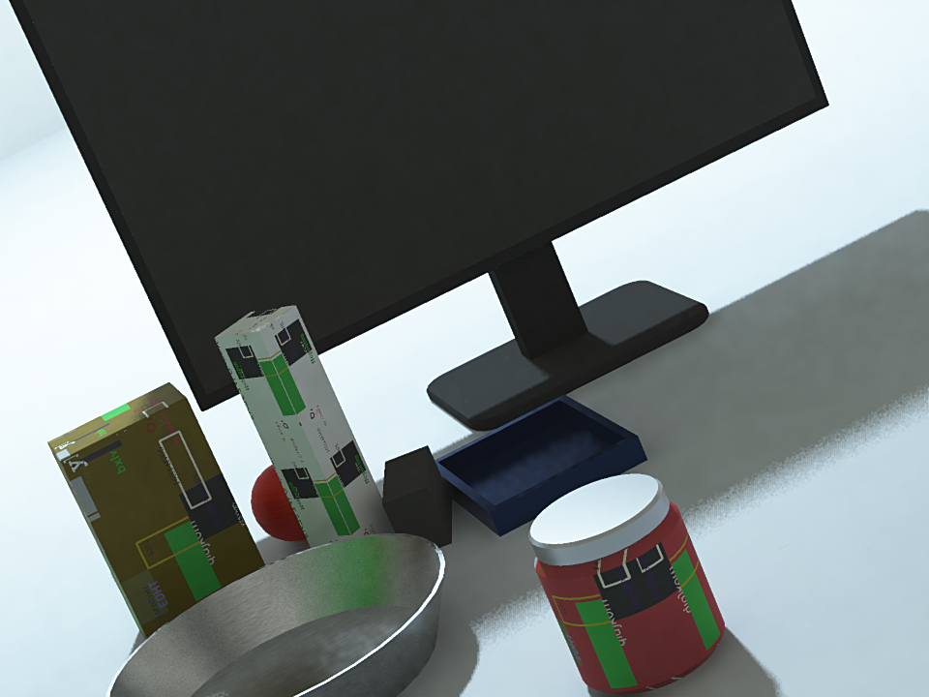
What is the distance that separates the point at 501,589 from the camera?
1.515 m

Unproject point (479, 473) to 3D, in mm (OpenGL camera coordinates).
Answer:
(11, -95, -1724)

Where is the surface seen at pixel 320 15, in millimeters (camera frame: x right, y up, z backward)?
(-113, 261, -1789)

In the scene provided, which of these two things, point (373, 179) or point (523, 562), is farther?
point (373, 179)

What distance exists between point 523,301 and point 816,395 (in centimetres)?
35.2

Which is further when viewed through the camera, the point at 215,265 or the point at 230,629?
the point at 215,265

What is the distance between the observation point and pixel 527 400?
5.950 ft

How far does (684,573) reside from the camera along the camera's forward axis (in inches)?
50.74

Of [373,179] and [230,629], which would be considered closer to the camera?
[230,629]

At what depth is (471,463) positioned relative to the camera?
174.1 cm

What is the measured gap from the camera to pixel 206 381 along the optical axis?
5.956 ft

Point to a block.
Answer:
(417, 497)

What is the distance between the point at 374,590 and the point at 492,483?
0.549ft

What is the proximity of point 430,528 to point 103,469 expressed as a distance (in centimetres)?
23.6

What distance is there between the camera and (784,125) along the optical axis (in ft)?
6.302

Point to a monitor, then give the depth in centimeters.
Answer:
(408, 160), 183.1 centimeters

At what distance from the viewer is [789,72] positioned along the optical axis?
1.913 m

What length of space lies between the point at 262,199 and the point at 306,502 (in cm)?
28.6

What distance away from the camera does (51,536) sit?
6.593 feet
